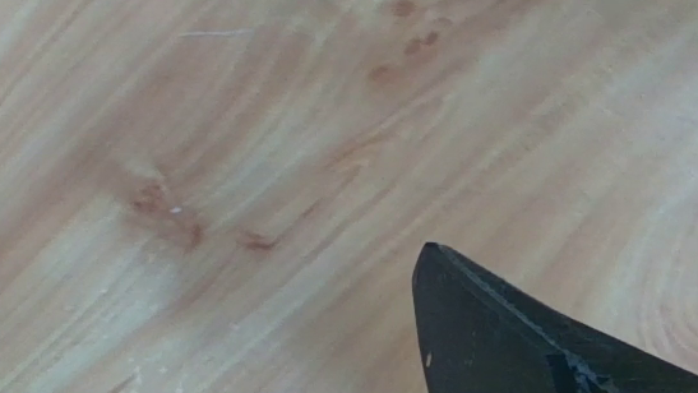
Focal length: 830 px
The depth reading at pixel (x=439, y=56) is 233 millimetres.
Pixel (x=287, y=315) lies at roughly 243 millimetres from the camera.
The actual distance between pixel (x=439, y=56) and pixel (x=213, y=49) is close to 65 millimetres.
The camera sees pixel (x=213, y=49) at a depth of 241 millimetres.
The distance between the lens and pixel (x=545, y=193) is 232 millimetres.
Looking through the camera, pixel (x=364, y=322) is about 240 millimetres away.
